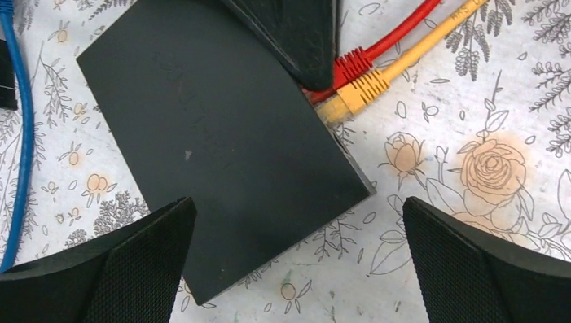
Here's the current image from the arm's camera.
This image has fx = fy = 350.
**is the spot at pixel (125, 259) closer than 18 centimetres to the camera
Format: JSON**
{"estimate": true}

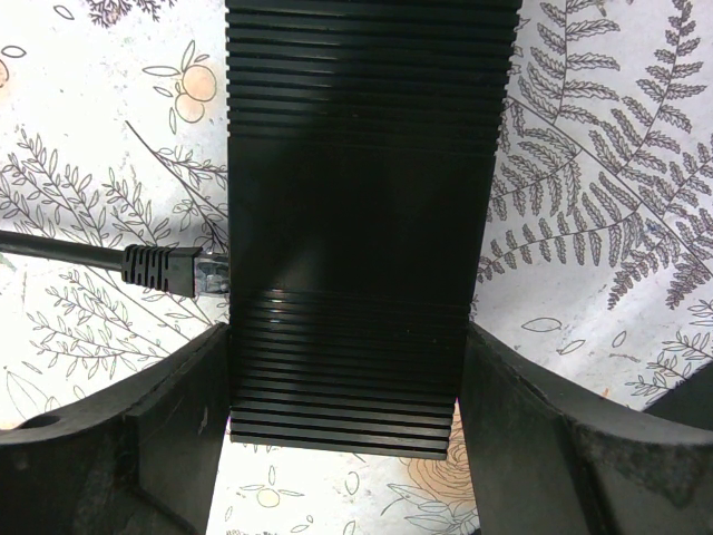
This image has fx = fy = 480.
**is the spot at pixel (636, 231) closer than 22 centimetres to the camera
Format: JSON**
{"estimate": true}

